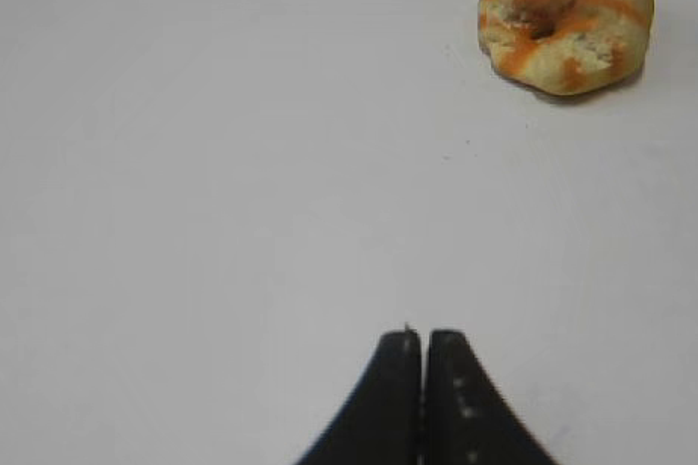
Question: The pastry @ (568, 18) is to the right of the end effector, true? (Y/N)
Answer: Y

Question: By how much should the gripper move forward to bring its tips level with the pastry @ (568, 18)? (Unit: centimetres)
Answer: Roughly 31.7 cm ahead of the tips.

